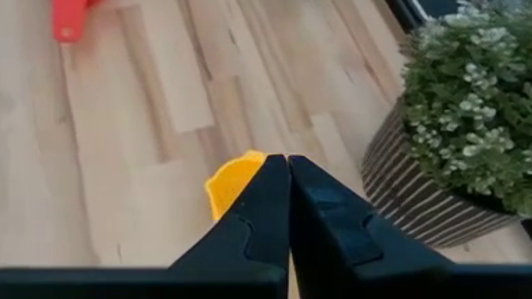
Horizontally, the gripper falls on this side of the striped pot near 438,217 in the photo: left
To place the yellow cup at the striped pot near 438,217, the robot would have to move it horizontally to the right in the image.
